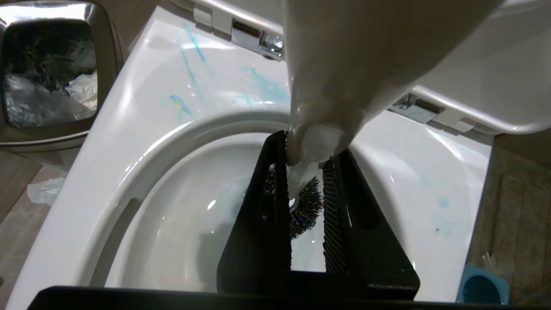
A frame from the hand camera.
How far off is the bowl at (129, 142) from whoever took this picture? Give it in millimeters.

257 mm

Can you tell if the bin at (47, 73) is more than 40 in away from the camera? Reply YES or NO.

NO

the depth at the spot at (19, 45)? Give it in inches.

16.7 in

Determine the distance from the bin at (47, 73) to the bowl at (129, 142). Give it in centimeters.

37.8 cm

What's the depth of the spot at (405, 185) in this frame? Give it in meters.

0.288 m

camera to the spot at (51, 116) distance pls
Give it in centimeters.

41.2 cm

